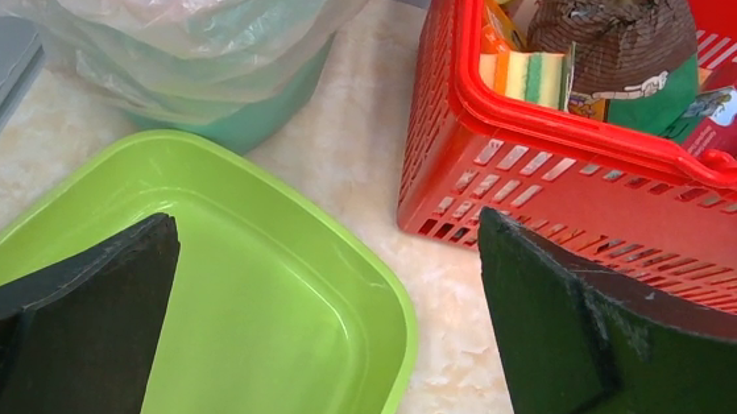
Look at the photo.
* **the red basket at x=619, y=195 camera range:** 32.7 centimetres
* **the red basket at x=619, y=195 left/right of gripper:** right
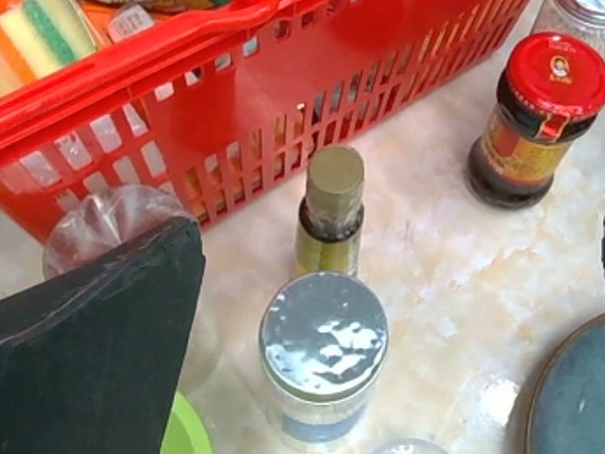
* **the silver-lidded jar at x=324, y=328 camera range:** 30.6 centimetres
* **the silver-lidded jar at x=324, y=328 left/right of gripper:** left
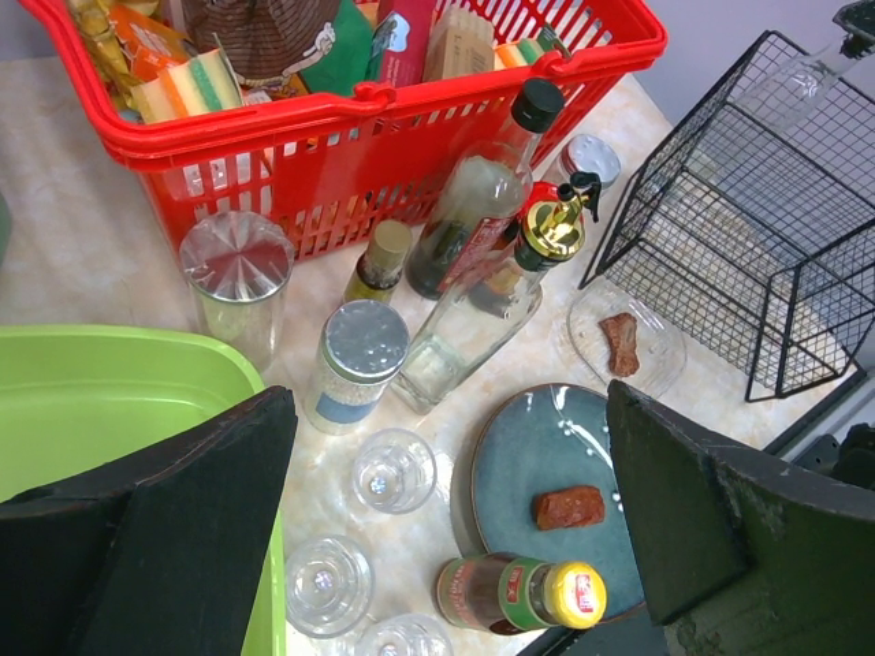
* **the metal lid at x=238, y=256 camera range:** 34.0 centimetres
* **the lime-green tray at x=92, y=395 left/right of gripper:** left
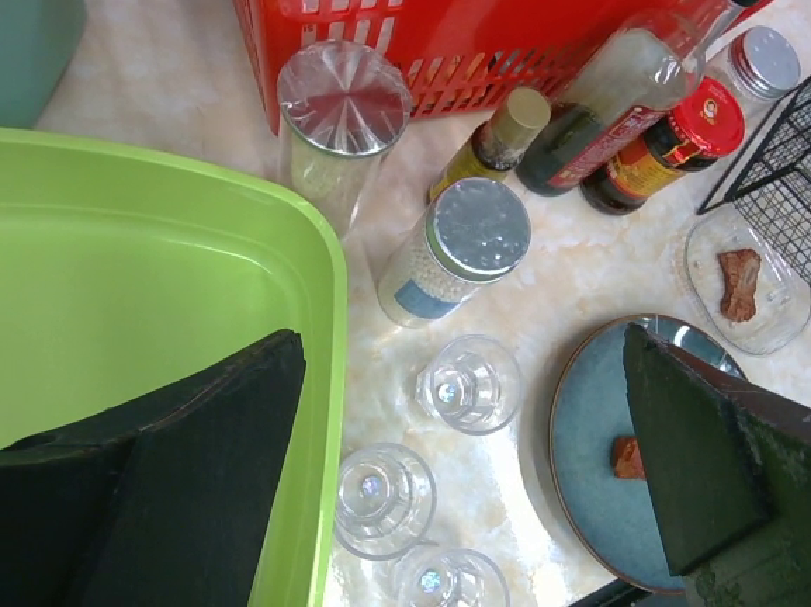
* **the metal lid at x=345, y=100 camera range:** 28.3 centimetres
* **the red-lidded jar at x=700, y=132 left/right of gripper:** right
